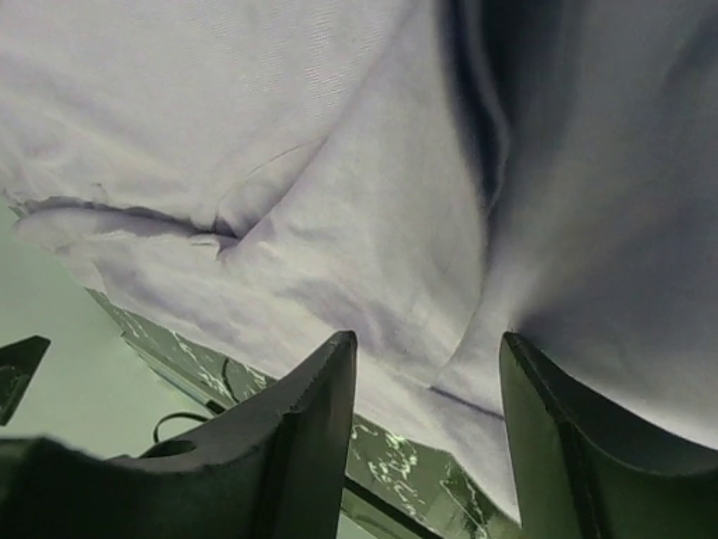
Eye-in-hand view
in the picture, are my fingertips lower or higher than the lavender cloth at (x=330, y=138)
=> lower
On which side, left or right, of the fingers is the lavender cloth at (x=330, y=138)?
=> left
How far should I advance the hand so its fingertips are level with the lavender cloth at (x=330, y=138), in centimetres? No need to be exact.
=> 3cm
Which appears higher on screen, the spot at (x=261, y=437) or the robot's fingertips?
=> the robot's fingertips
